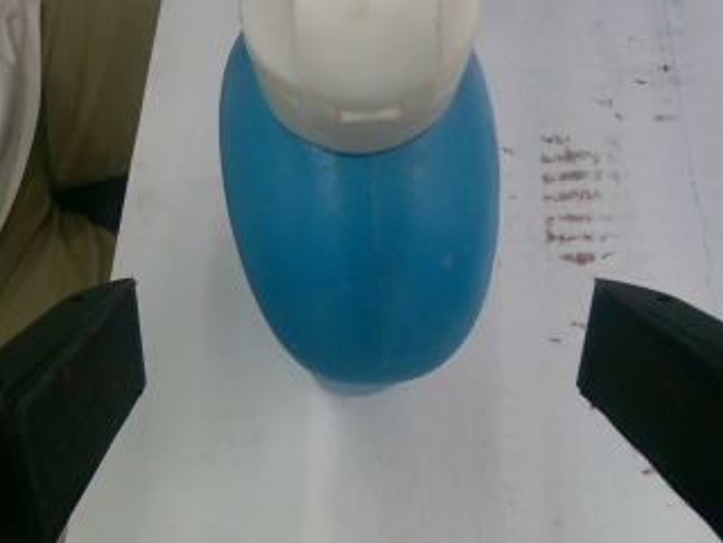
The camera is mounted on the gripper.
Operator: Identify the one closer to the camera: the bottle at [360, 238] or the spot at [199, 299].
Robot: Should be the bottle at [360, 238].
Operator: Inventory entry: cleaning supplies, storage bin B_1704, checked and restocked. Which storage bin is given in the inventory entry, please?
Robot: B_1704
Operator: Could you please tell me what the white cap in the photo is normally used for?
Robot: Closing a container
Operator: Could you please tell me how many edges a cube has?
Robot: Twelve edges
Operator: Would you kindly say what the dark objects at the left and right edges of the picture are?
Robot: Gripper fingers
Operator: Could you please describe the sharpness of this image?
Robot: The image is somewhat soft and slightly grainy.
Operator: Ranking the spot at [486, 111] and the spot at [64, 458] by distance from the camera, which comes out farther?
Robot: Looks like the spot at [486, 111].
